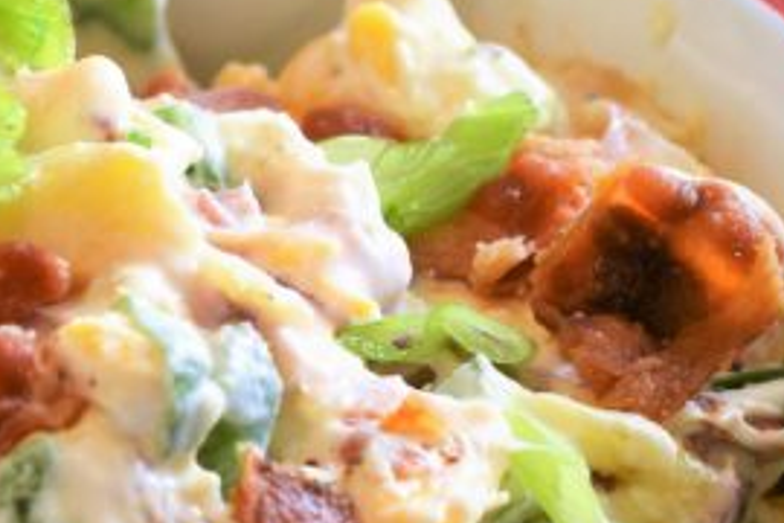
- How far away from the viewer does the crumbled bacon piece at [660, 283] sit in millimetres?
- About 353mm.
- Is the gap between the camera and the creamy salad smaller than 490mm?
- Yes.
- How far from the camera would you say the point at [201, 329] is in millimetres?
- About 327mm.
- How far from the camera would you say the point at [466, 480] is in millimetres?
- About 325mm.
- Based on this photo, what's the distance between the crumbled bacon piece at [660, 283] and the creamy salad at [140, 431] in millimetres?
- About 52mm.
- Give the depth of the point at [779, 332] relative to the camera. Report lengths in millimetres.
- About 357mm.
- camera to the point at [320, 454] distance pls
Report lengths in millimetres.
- About 326mm.
